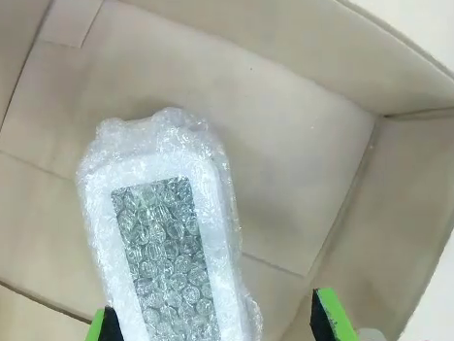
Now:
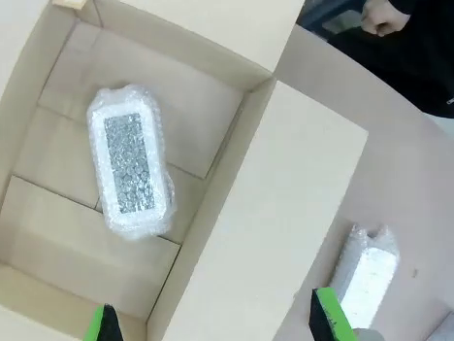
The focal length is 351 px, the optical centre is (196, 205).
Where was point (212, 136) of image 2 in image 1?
[323, 202]
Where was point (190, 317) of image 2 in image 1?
out of view
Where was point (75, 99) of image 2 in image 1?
[61, 138]
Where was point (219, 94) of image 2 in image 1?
[335, 122]
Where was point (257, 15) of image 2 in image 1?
out of view
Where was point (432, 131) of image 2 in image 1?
out of view
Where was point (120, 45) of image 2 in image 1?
[142, 29]
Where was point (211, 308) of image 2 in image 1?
out of view
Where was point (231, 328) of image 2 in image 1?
out of view
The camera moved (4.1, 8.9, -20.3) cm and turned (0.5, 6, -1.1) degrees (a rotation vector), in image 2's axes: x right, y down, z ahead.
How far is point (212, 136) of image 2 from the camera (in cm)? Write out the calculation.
In image 1: (323, 202)
Lens distortion: too large to triangulate
Depth ≈ 44.0 cm
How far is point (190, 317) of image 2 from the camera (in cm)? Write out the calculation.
In image 1: out of view, so can't triangulate
Depth ≈ 36.8 cm
